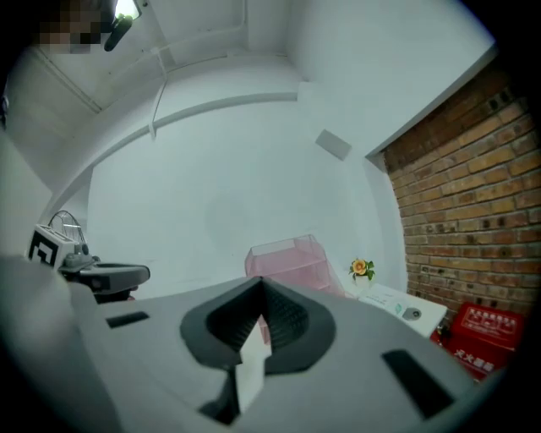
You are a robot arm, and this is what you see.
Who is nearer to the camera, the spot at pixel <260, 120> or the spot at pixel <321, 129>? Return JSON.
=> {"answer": "spot at pixel <321, 129>"}
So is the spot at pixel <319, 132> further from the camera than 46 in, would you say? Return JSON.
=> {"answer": false}
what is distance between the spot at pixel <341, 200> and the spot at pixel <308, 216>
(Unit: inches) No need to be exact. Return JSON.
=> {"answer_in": 10}
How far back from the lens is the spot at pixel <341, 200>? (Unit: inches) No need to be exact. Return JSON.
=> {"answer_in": 29}
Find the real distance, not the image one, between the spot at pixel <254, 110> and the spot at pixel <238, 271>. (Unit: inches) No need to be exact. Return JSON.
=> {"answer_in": 44}
